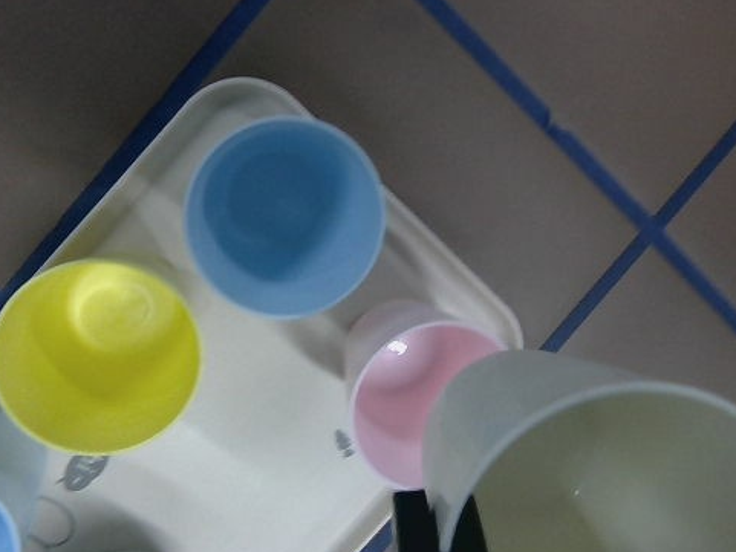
Looking through the camera, point (136, 97) is about 343 millimeters away.
Looking through the camera, point (681, 404) is about 178 millimeters away.
Looking through the camera, point (199, 539) is about 371 millimeters away.
Looking through the camera, point (283, 237) is about 339 millimeters away.
Looking through the camera, point (112, 513) is about 364 millimeters away.
Looking through the camera, point (730, 167) is about 421 millimeters away.
Point (94, 358) lies at roughly 328 millimeters from the camera.
